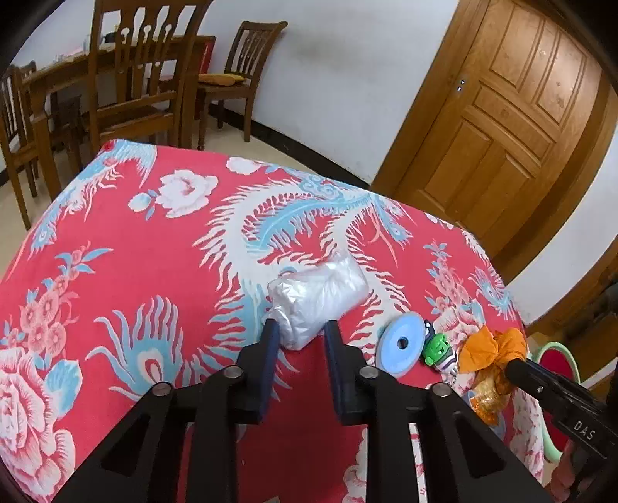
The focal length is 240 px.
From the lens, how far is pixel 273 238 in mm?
185

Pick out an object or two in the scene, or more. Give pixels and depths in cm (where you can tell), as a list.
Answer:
- table (128, 248): 13.8 cm
- clear bag (319, 296)

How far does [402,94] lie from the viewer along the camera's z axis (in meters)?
0.884

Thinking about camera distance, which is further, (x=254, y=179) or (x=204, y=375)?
(x=254, y=179)

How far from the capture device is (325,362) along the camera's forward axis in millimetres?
133

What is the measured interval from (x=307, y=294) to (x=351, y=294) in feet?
0.104

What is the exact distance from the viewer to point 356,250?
0.206 meters

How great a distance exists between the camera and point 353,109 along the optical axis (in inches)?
42.84

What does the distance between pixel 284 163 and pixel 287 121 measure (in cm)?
29.6

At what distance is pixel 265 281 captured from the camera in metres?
0.158

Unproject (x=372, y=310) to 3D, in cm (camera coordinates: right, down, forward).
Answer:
(5.1, 3.3, 16.8)

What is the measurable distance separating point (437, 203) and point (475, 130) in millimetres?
539

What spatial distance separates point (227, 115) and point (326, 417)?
2050 mm

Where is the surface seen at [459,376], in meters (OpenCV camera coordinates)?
(0.128, 0.091, 0.149)

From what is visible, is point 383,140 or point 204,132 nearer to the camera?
point 383,140

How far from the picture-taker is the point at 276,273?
16.5cm

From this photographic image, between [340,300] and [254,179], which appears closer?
[340,300]

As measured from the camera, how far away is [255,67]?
1.122 m
